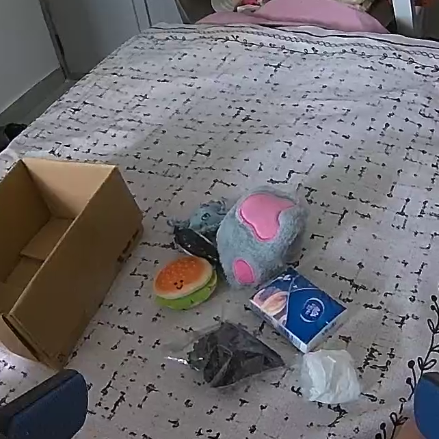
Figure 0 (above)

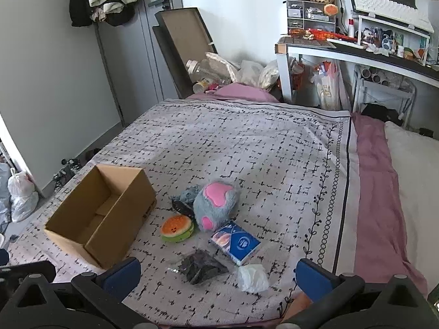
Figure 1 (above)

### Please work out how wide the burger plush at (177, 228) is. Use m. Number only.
0.064

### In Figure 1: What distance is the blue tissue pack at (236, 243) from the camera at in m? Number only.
0.395

